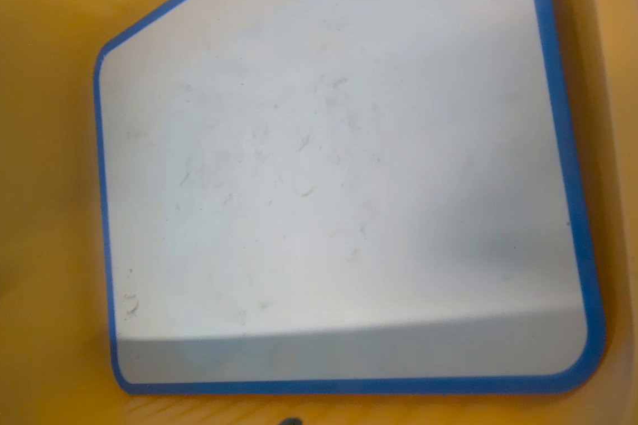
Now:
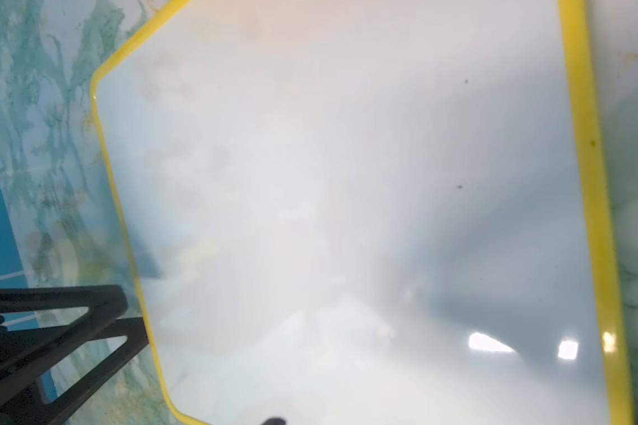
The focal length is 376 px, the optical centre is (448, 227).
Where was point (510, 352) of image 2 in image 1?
out of view
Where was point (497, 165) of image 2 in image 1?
out of view
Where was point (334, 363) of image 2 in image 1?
out of view
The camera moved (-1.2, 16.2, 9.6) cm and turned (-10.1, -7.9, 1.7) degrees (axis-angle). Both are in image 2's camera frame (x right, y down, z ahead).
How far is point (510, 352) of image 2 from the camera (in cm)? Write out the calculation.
Match in image 1: out of view, so can't triangulate
Depth: about 11.4 cm
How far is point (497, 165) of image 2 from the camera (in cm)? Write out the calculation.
Match in image 1: out of view, so can't triangulate
Depth: about 10.6 cm
